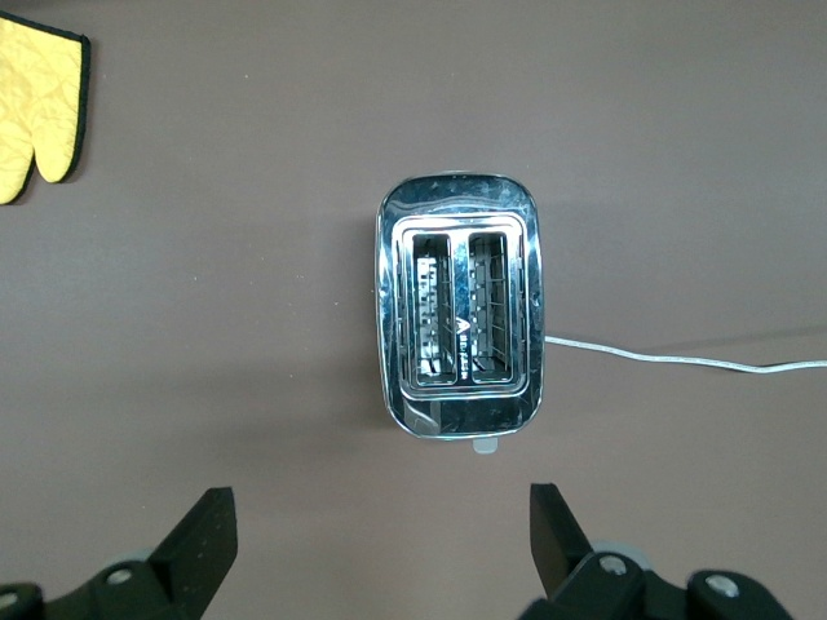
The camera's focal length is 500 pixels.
How broad is the toaster?
Options: 3.8 in | 6.2 in

6.2 in

Give me the depth of the toaster.
Options: 13.0 in | 18.6 in

18.6 in

How long is the toaster in reality?
Options: 65.4 in | 18.4 in | 34.6 in | 9.7 in

9.7 in

